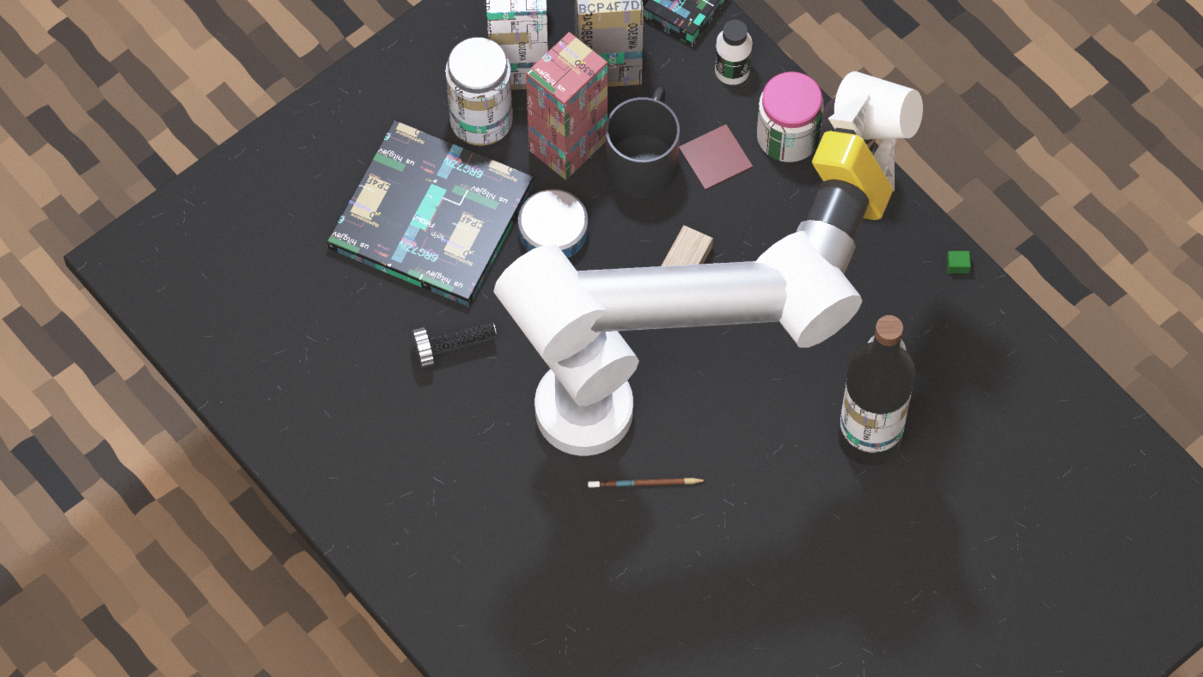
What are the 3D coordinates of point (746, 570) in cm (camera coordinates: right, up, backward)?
(16.9, -27.1, -389.8)

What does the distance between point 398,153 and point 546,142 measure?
187 mm

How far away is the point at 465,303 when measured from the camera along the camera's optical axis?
4041 millimetres

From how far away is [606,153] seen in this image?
13.391 ft

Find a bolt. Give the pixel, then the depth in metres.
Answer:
(448, 341), 3.990 metres

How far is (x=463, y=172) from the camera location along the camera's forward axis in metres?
4.101

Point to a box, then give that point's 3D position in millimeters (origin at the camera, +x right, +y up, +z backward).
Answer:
[430, 213], at (-209, 153, -4076)

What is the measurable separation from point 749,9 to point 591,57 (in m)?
1.015

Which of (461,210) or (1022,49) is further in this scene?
(1022,49)

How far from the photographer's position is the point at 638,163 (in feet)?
13.218

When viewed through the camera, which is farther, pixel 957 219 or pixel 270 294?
pixel 957 219

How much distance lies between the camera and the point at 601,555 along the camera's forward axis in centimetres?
390.6

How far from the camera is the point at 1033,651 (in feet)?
12.647

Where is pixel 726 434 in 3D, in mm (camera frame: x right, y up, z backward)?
(149, -114, -3973)

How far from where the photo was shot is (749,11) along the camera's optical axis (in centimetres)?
494.6

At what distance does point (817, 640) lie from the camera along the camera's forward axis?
386.1 cm

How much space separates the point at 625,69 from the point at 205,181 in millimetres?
538

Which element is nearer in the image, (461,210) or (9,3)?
(461,210)

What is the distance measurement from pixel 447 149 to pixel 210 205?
0.981ft
